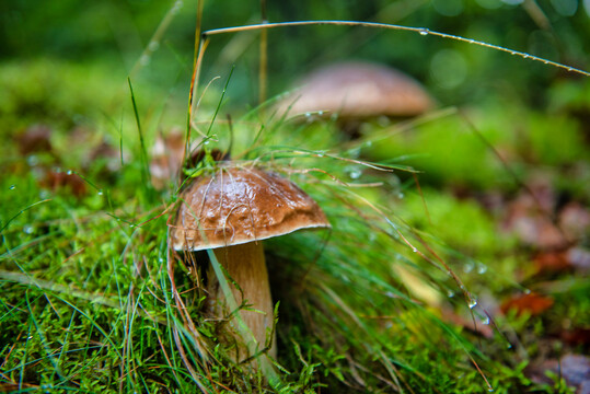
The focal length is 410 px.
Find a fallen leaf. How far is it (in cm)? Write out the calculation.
Location: (528, 303)
Edge pixels: (500, 306), (553, 302)
Span in pixels = √((553 − 500)² + (306 − 302)²) = 53 px
Physical span ≈ 4.8 cm
Distance from the camera = focal length × physical span / span in pixels = 410 × 4.8 / 53 = 37.1 cm
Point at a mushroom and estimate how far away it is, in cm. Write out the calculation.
Location: (241, 235)
Edge pixels: (236, 360), (241, 167)
Span in pixels = √((241 − 236)² + (360 − 167)²) = 193 px
Physical span ≈ 10.2 cm
Distance from the camera = focal length × physical span / span in pixels = 410 × 10.2 / 193 = 21.7 cm
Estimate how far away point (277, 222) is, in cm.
20.6
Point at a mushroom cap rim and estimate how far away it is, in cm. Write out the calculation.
Location: (244, 240)
Edge pixels: (175, 250), (331, 226)
Span in pixels = √((331 − 175)² + (250 − 226)²) = 158 px
Physical span ≈ 8.1 cm
Distance from the camera = focal length × physical span / span in pixels = 410 × 8.1 / 158 = 21.0 cm
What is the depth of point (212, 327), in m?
0.23
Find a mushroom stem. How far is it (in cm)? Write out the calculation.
Location: (251, 292)
Edge pixels: (235, 245), (252, 355)
Span in pixels = √((252 − 235)² + (355 − 245)²) = 111 px
Physical span ≈ 6.4 cm
Distance from the camera = focal length × physical span / span in pixels = 410 × 6.4 / 111 = 23.6 cm
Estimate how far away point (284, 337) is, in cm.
26.6
